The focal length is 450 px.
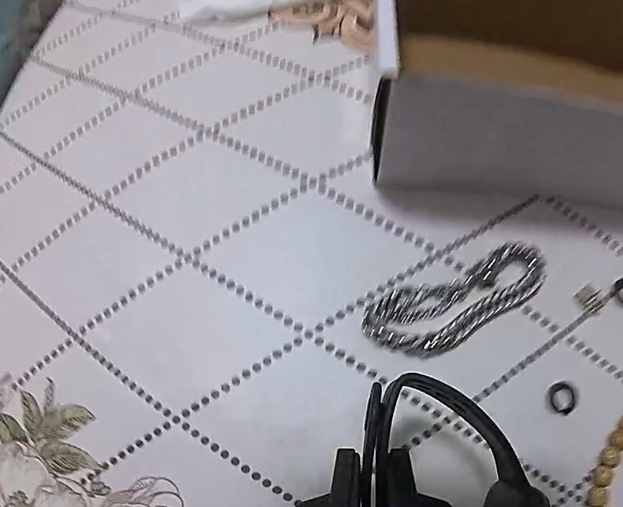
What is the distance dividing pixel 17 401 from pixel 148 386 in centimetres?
7.4

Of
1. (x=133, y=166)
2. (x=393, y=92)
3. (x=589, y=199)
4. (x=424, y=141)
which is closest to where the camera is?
(x=393, y=92)

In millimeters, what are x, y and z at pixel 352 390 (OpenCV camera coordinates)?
(15, 51, 162)

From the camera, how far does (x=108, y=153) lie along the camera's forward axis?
216 millimetres

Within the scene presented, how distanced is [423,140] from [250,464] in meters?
0.14

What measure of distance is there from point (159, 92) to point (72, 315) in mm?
126

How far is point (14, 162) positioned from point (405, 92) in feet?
0.74

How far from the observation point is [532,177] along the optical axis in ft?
0.58

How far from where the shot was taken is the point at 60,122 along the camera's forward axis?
23.1 centimetres

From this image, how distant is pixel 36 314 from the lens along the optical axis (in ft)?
0.60

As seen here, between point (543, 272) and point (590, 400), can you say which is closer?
point (590, 400)

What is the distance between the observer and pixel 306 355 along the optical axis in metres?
0.17

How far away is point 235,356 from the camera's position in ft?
0.56

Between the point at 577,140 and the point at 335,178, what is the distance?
104 mm

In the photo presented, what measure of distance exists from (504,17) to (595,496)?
249 millimetres

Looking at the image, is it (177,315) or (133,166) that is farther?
(133,166)

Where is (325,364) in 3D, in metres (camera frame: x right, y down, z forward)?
(0.005, 0.042, 0.166)

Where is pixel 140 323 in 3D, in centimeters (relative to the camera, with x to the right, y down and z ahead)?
(-7.3, 2.6, 17.8)

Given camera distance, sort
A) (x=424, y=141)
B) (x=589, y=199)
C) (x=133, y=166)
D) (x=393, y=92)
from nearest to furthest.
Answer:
(x=393, y=92), (x=424, y=141), (x=589, y=199), (x=133, y=166)

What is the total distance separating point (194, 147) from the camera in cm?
21.1

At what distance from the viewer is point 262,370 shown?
16.7 cm

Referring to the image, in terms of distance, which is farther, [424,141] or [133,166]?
[133,166]

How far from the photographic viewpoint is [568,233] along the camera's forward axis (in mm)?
182
